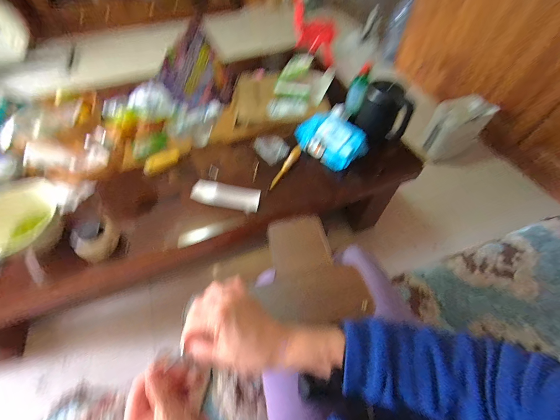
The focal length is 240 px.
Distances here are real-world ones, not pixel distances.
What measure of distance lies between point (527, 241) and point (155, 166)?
1110mm

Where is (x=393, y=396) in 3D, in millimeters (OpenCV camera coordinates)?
(123, 202, 262)

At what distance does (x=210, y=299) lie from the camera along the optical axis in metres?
0.317

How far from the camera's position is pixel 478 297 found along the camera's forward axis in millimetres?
619

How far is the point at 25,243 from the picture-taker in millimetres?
585

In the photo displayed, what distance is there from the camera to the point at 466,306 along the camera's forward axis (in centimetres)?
60.8

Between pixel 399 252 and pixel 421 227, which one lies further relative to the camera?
pixel 399 252

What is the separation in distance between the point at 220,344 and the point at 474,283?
684 mm

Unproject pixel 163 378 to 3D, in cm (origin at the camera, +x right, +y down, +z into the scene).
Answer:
(-12.8, 18.5, 26.6)

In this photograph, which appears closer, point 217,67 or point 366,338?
point 366,338

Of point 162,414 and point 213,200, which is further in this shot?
point 213,200

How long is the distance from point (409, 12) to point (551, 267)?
1915mm

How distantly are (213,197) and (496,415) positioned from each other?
2.101 feet

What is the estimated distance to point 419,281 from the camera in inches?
25.19

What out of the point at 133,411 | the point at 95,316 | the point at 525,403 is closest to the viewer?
the point at 525,403

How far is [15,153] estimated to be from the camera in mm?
730

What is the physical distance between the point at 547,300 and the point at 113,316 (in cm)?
142.0

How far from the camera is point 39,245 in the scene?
25.83 inches

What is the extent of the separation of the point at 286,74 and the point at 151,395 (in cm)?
99.2

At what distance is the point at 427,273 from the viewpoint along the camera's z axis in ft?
2.131

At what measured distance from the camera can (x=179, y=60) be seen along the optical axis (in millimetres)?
792

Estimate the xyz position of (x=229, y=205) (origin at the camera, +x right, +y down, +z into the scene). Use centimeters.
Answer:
(-14.6, -1.3, 69.3)

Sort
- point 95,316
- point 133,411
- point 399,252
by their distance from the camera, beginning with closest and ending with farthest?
point 133,411
point 95,316
point 399,252
